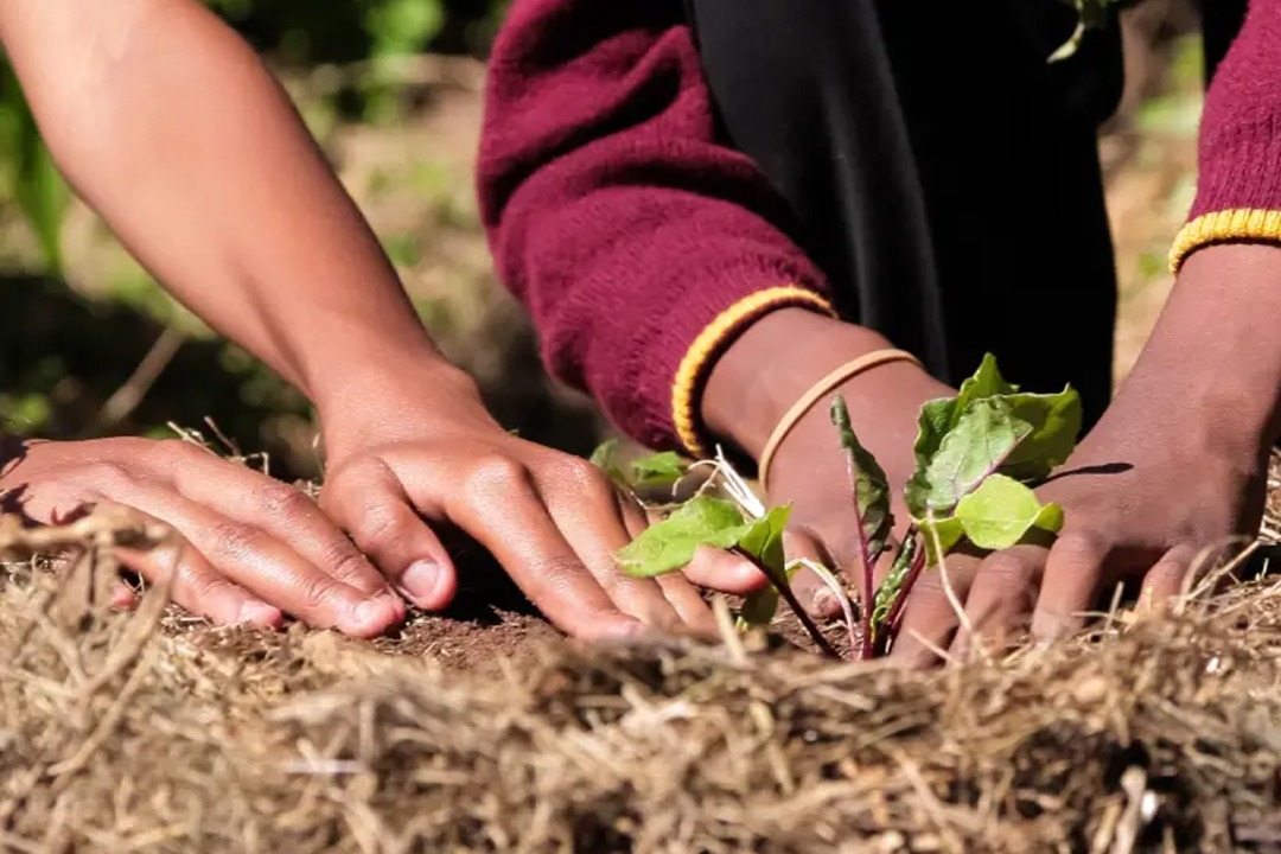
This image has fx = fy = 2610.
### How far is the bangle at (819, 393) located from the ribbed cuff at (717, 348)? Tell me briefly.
Straight-line distance, the bangle at (819, 393) to the ribbed cuff at (717, 348): 0.089 m.

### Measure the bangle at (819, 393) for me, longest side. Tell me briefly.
At full length, the bangle at (819, 393) measures close to 0.068 m.

